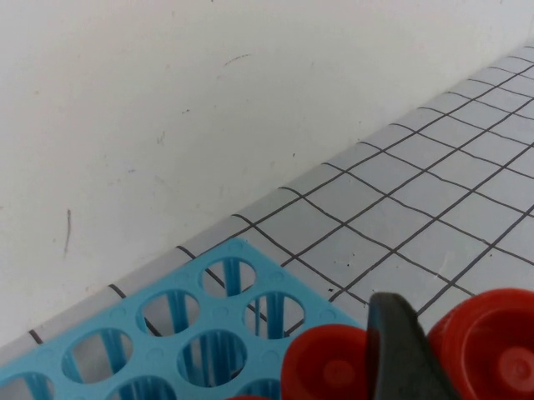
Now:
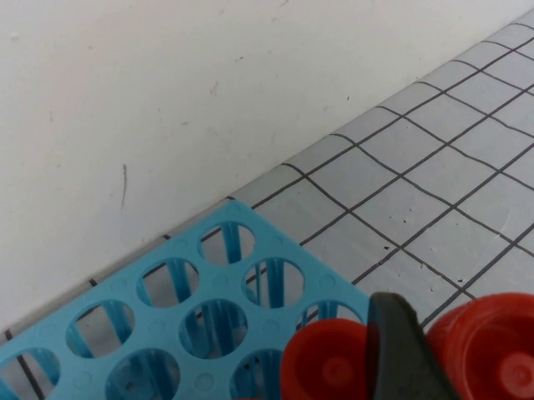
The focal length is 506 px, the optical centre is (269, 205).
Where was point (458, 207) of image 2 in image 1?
[398, 251]
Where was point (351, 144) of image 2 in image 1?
[298, 196]
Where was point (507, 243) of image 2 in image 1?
[445, 283]
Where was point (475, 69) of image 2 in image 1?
[411, 131]
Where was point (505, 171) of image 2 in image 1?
[441, 218]
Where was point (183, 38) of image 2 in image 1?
[131, 89]
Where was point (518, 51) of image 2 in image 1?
[451, 115]
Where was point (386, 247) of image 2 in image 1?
[331, 290]
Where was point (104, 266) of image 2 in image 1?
[45, 316]
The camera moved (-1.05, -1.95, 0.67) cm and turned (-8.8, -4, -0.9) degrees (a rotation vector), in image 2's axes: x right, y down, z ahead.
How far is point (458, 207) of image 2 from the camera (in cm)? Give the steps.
Match in image 1: (398, 251)
Lens distortion: small
Corrected for the turn = (398, 251) rotated by (8.8, 4, 0.9) degrees = (436, 176)
Parallax in y = 176 - 207 = -31 px
Pixels from centre = 176 - 205 = -29 px
Depth = (focal length * move down - pixels from centre * move ahead) / parallax = (506 * (-1.95) - (-29) * 0.67) / (-31) = (-986.7 - (-19.43)) / (-31) = -967.27 / (-31) = 31.2 cm
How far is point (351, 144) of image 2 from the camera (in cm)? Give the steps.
Match in image 1: (298, 196)
Lens distortion: small
Corrected for the turn = (298, 196) rotated by (8.8, 4, 0.9) degrees = (335, 118)
Parallax in y = 118 - 144 = -26 px
Pixels from centre = 118 - 205 = -87 px
Depth = (focal length * move down - pixels from centre * move ahead) / parallax = (506 * (-1.95) - (-87) * 0.67) / (-26) = (-986.7 - (-58.29)) / (-26) = -928.41 / (-26) = 35.7 cm
